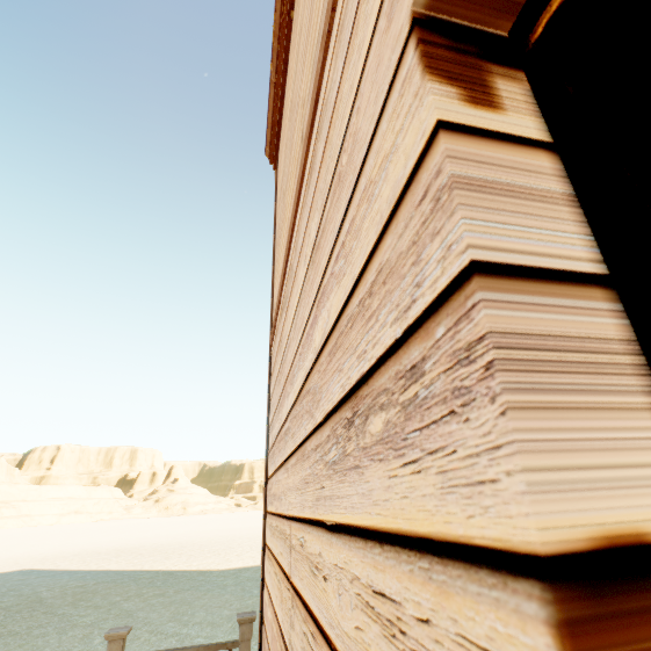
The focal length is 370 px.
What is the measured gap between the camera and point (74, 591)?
34.6 feet

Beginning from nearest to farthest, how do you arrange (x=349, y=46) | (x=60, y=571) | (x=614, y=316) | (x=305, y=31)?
(x=614, y=316), (x=349, y=46), (x=305, y=31), (x=60, y=571)

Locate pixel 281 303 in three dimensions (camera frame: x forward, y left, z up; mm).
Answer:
(3320, 385, 196)

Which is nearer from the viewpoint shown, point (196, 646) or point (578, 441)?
point (578, 441)

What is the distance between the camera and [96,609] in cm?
834

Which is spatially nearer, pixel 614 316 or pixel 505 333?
pixel 505 333

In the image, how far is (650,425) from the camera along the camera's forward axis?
0.37 m

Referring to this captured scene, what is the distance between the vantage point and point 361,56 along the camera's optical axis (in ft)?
3.24

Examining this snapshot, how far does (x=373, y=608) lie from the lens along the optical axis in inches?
26.5

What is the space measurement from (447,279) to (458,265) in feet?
0.10

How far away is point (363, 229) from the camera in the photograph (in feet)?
2.86

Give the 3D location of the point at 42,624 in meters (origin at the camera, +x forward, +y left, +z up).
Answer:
(7.45, 5.45, -5.79)

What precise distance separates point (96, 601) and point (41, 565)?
10.7 metres

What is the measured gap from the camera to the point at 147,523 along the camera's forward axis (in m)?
63.5

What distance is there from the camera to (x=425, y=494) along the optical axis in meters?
0.50

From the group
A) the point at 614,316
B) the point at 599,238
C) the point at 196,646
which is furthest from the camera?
the point at 196,646

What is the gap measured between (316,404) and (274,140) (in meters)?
5.21

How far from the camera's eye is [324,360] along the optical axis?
125cm

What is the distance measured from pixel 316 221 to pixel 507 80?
3.43 ft

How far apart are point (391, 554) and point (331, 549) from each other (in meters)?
0.47

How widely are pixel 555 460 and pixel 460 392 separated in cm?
12

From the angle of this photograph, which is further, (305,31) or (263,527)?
(263,527)

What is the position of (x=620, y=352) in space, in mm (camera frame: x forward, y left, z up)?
(409, -337, -30)
